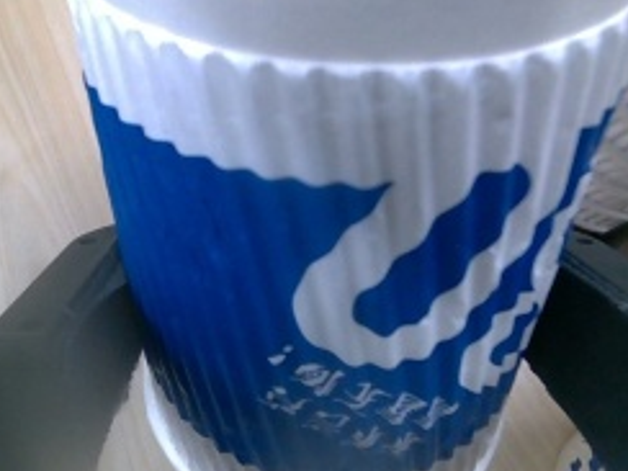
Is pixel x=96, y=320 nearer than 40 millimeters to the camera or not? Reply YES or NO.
NO
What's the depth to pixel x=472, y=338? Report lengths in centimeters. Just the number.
6.5
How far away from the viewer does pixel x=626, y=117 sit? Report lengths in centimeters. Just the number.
14.6
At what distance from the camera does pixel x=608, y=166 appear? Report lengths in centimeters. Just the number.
16.4
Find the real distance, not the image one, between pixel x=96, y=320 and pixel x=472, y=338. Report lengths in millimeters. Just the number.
44
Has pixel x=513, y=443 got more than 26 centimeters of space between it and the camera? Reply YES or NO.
NO
